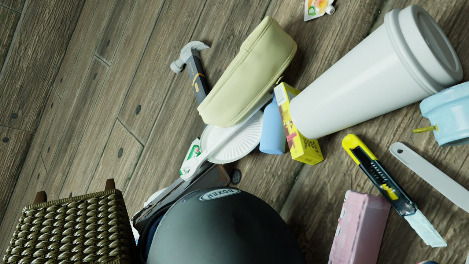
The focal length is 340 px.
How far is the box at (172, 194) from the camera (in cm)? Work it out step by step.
Opposite edges: (131, 224), (224, 168)
Real span parallel to the image plane ~ 22.7 cm
Apparent span = sqrt((224 - 131)**2 + (224 - 168)**2) = 109 px
Depth = focal length * real span / apparent span = 340 * 22.7 / 109 = 70.8 cm
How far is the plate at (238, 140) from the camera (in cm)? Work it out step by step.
Opposite edges: (200, 148), (261, 130)
Real span parallel to the image plane ~ 13.6 cm
Apparent span = sqrt((261 - 200)**2 + (148 - 130)**2) = 64 px
Depth = focal length * real span / apparent span = 340 * 13.6 / 64 = 72.2 cm
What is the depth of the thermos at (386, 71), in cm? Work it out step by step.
Opposite edges: (288, 109), (446, 36)
Real span parallel to the image plane ~ 25.7 cm
Apparent span = sqrt((446 - 288)**2 + (109 - 36)**2) = 174 px
Depth = focal length * real span / apparent span = 340 * 25.7 / 174 = 50.2 cm
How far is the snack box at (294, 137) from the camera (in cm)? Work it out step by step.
Opposite edges: (282, 82), (309, 164)
Real span parallel to the image plane ~ 15.5 cm
Apparent span = sqrt((309 - 282)**2 + (164 - 82)**2) = 86 px
Depth = focal length * real span / apparent span = 340 * 15.5 / 86 = 61.3 cm
